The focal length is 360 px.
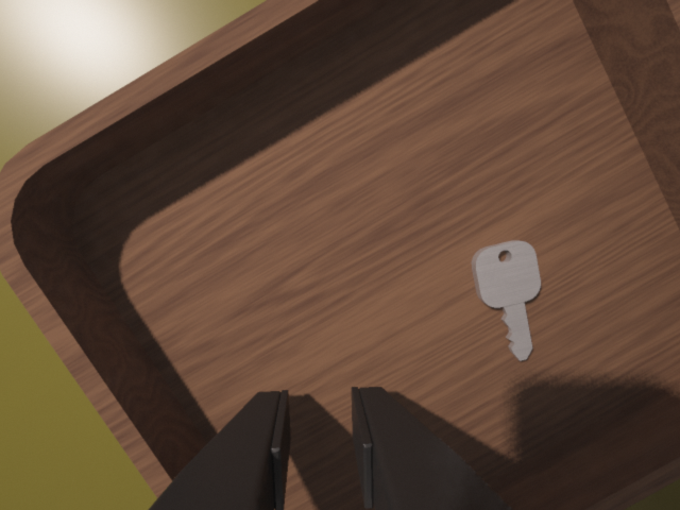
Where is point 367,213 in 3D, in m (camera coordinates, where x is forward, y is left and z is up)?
(0.108, -0.008, 0.012)

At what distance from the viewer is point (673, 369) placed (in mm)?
121

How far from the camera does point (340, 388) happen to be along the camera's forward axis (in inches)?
4.42

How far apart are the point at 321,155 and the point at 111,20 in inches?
2.78

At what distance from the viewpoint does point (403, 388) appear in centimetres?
11.4

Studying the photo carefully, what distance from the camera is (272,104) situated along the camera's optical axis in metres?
0.10

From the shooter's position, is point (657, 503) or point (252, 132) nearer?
point (252, 132)

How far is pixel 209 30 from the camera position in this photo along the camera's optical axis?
102 mm

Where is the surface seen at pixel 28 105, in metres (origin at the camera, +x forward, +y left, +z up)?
(0.099, 0.090, 0.043)

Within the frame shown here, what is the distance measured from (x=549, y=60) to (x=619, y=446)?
114 mm

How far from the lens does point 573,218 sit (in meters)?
0.11

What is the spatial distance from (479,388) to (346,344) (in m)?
0.04

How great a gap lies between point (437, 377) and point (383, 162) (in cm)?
6.9

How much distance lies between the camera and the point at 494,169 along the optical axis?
0.360 feet

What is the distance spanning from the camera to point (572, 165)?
11.2 cm

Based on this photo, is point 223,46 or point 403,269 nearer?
point 223,46

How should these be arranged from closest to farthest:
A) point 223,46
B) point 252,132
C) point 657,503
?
point 223,46 → point 252,132 → point 657,503
